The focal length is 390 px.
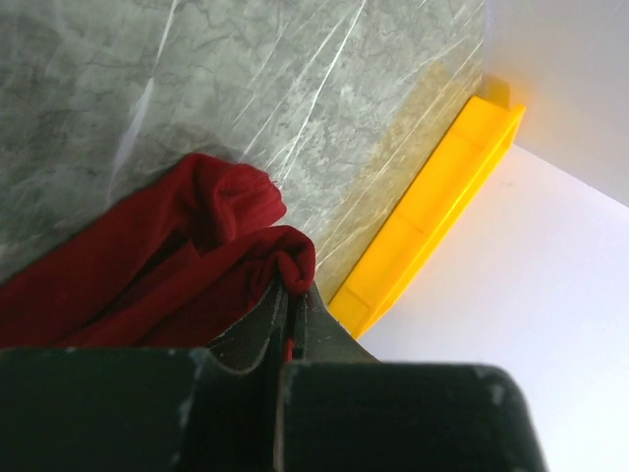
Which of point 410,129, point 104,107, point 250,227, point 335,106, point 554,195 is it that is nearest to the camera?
point 104,107

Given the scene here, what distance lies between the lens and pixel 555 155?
0.59m

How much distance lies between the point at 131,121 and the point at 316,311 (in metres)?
0.08

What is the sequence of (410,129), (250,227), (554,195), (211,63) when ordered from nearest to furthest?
1. (211,63)
2. (250,227)
3. (410,129)
4. (554,195)

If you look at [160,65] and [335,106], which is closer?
[160,65]

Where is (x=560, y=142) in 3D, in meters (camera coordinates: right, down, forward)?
(0.342, -0.133, 0.526)

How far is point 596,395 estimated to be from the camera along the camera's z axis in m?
0.63

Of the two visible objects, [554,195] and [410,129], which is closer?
[410,129]

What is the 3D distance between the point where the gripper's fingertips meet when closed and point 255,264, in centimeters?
2.1

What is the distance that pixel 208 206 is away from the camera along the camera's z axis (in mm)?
156

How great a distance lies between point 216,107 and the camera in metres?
0.14

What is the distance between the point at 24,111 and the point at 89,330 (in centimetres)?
8.0

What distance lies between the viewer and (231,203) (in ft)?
0.55

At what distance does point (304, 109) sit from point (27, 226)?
0.13 metres

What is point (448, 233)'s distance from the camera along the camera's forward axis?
2.357 ft

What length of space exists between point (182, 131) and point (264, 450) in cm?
11.1

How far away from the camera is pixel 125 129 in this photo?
120mm

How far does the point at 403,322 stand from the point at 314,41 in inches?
26.18

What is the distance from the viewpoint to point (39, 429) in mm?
30

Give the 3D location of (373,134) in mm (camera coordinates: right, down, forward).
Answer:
(46, -79, 291)

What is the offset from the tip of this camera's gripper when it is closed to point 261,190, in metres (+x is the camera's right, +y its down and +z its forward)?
(-0.018, -0.040, 0.031)

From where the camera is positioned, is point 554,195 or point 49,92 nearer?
point 49,92

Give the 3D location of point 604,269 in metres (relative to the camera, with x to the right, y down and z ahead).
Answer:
(0.480, 0.052, 0.625)

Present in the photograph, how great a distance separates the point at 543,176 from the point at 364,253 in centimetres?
37.1

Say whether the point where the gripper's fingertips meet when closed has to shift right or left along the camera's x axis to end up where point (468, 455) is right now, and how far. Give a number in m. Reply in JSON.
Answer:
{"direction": "right", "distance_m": 0.018}

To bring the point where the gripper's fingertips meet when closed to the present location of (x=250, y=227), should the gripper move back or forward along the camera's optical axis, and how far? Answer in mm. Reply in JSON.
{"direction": "forward", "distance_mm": 42}

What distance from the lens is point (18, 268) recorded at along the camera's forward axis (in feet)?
0.39
